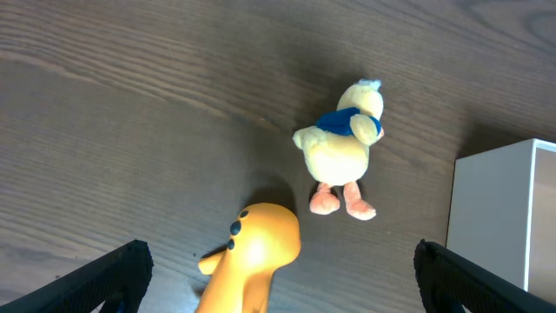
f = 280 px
[INFO] sensor-to-fuzzy cloth duck located at (x=341, y=149) distance (centimetres): 26.7
[INFO] sensor-to-pixel (x=249, y=113) distance (centimetres): 33.4
[INFO] sensor-to-pixel (x=442, y=276) distance (centimetres): 8.1
[INFO] sensor-to-pixel (x=182, y=85) distance (centimetres): 33.4
[INFO] sensor-to-pixel (x=95, y=137) distance (centimetres): 31.4
[INFO] sensor-to-pixel (x=514, y=154) distance (centimetres): 25.3
